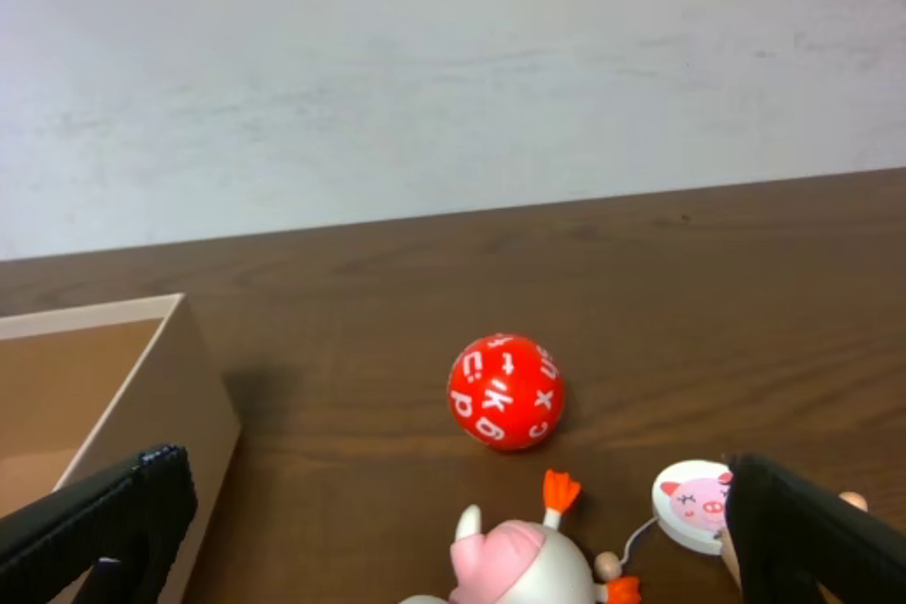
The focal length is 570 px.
For my lab report, what is the width of the red ball? Tell me briefly.

Width-wise, the red ball comes in at 0.058 m.

